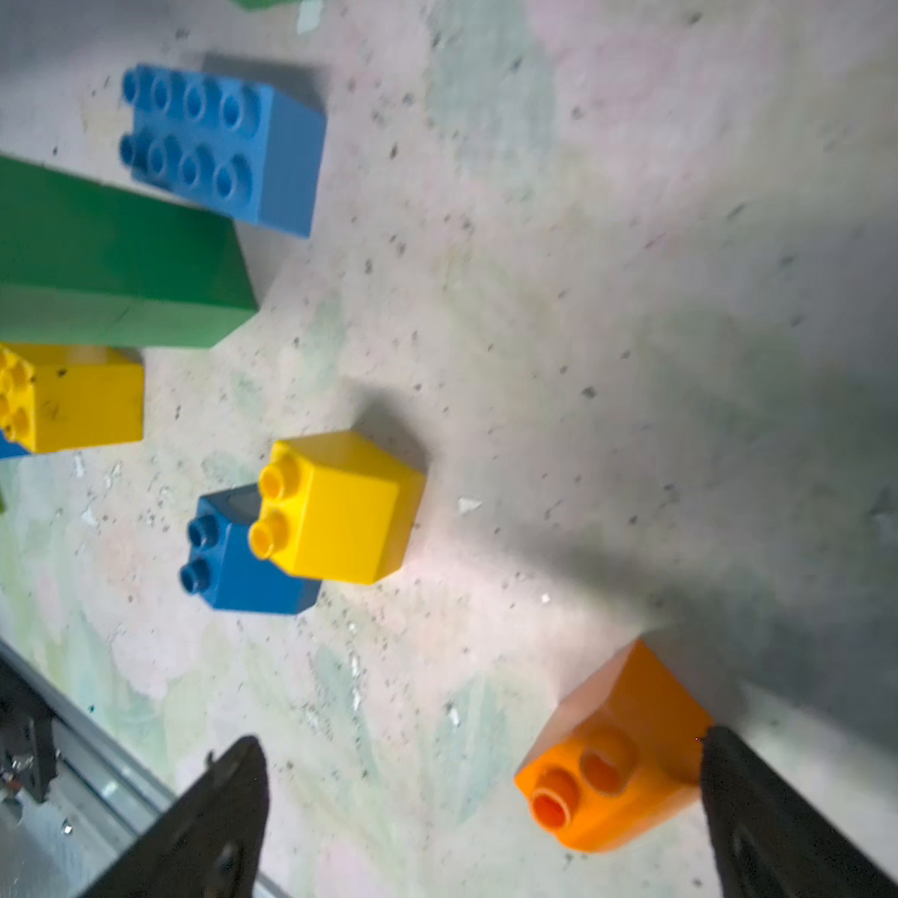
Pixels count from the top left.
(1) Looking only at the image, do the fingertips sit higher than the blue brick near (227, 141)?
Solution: no
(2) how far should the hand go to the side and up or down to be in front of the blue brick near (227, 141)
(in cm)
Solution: left by 7.0 cm and up by 10.0 cm
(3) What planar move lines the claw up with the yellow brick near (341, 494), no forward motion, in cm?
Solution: left by 3.5 cm and up by 2.2 cm
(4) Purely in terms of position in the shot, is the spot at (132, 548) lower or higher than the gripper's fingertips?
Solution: higher
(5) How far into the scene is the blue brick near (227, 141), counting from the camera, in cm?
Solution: 14.1 cm
